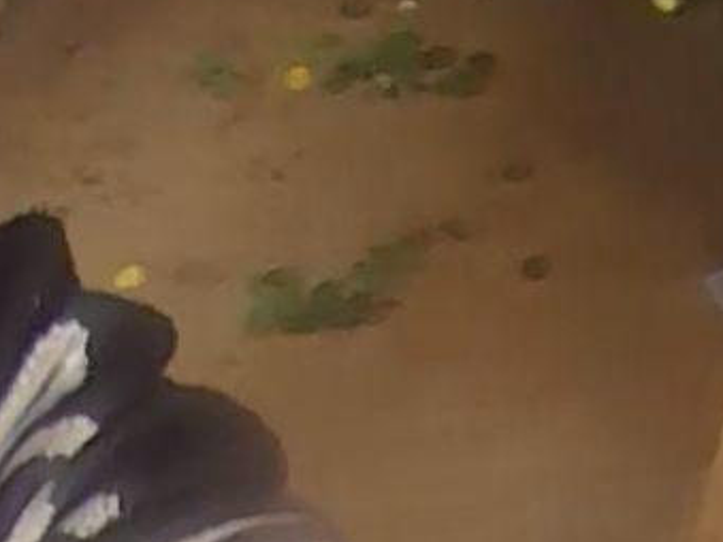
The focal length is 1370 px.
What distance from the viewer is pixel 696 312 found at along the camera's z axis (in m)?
1.55

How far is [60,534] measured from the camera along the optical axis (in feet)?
0.78

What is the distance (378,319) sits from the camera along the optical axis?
1.85 metres

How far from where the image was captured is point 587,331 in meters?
1.64

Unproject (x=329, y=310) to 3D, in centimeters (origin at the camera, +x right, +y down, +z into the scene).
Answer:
(-4.2, 5.4, 192.8)

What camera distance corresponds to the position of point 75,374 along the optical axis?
0.26 m

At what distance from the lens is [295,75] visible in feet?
7.81

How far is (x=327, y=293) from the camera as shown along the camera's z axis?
1.92 m

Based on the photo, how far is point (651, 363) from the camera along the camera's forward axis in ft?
5.25

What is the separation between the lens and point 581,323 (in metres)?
1.64
